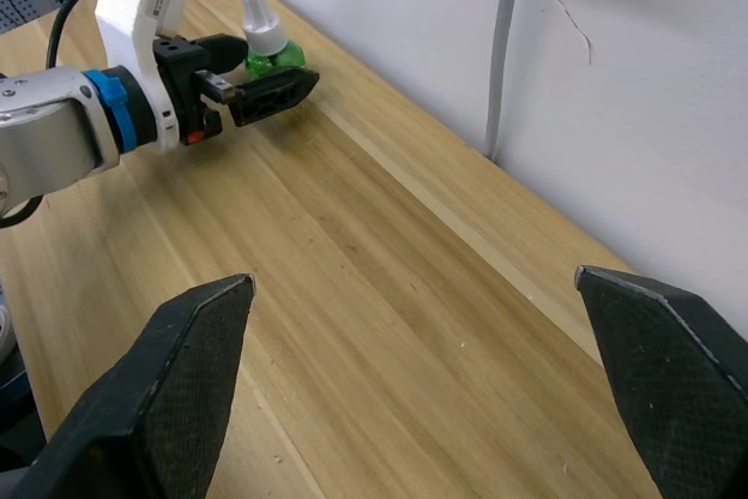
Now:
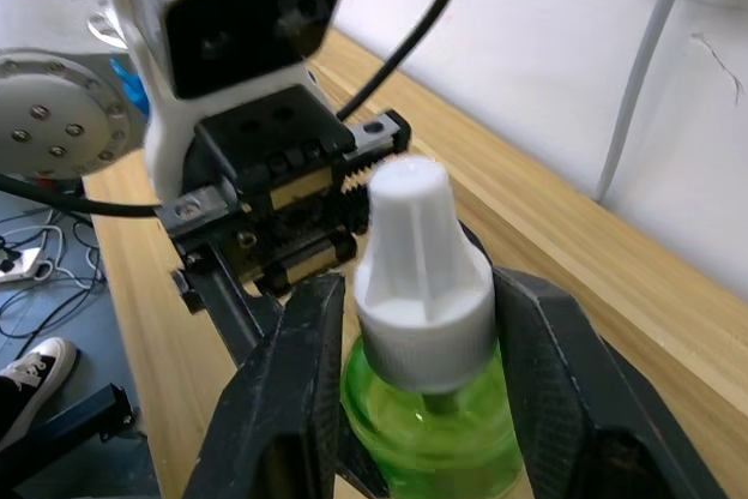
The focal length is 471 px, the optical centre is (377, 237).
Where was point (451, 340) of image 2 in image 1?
moved
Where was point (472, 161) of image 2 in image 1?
[365, 118]
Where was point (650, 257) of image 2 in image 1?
[523, 212]
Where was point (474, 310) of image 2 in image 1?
moved
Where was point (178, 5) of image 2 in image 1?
moved
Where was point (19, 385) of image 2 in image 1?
out of view
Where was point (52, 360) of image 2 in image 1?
out of view
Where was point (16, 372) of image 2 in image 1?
out of view
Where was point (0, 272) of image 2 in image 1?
out of view
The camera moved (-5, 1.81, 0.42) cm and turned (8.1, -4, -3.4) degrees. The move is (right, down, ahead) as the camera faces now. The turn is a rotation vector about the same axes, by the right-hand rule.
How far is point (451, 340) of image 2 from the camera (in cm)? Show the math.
Match in image 1: it moved, so can't triangulate
Depth by eye ≈ 8.3 cm
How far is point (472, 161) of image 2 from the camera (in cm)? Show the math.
Match in image 1: (365, 118)
Lens distortion: small
With the camera's turn undone = (365, 118) rotated by (-8.1, 4, 3.4) degrees = (403, 187)
Shift in x = 403 - 472 = -69 px
Pixels from centre = 403 - 377 = 26 px
Depth = (focal length · move right - pixels from centre · move ahead) / shift = (471 · (-5) - 26 · 0.42) / (-69) = (-2355 - 10.92) / (-69) = -2365.92 / (-69) = 34.3 cm
